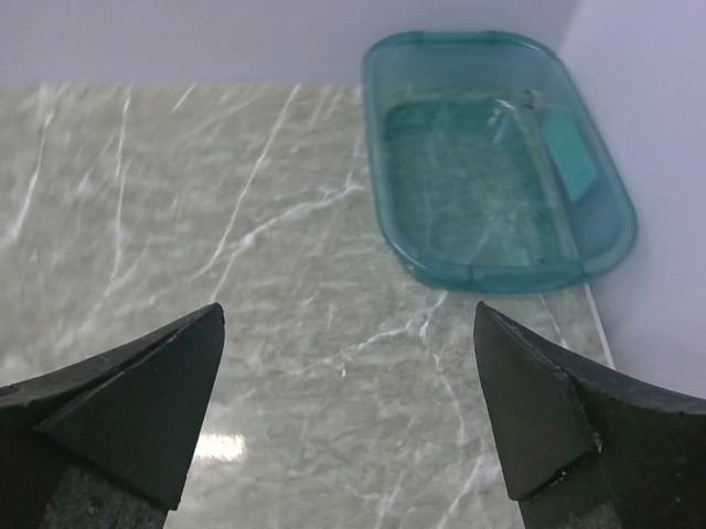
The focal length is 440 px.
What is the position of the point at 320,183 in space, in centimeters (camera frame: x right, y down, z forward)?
(-5.0, -9.6, 52.8)

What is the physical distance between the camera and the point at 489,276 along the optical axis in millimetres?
373

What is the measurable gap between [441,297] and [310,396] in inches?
6.57

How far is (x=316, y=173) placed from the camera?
0.535 meters

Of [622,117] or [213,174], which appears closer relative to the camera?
[622,117]

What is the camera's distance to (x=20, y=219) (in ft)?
1.610

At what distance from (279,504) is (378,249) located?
10.35 inches

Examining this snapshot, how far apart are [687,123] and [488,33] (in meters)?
0.285

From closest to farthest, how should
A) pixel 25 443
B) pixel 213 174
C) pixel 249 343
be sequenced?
pixel 25 443, pixel 249 343, pixel 213 174

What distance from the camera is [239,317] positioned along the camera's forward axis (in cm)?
43.7

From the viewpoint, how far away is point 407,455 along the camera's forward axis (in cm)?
37.5

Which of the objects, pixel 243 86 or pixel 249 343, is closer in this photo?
pixel 249 343

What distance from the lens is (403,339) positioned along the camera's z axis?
1.406ft

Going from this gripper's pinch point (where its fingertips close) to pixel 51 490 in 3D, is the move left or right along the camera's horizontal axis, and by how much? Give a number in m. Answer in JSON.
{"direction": "left", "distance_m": 0.045}

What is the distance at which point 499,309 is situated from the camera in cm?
44.9

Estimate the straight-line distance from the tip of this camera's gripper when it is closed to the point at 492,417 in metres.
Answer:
0.056

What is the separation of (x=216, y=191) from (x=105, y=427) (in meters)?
0.468

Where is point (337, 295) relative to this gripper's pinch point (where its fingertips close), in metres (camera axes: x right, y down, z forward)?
(-0.020, 0.016, 0.302)

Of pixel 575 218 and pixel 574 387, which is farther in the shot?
pixel 575 218

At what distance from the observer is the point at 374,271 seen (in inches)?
18.37

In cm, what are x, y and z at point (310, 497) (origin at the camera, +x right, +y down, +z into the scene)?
(-4.2, 19.5, 35.7)

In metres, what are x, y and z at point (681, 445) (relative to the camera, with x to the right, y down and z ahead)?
(0.039, 0.022, 0.052)

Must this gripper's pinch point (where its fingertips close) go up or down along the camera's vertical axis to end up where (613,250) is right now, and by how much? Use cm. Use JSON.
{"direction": "up", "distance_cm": 2.9}

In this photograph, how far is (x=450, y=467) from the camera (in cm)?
37.1

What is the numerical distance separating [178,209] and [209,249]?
7.1 centimetres

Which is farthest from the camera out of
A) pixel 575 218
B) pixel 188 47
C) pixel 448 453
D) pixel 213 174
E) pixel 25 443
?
pixel 188 47

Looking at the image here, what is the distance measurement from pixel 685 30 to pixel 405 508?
47.1cm
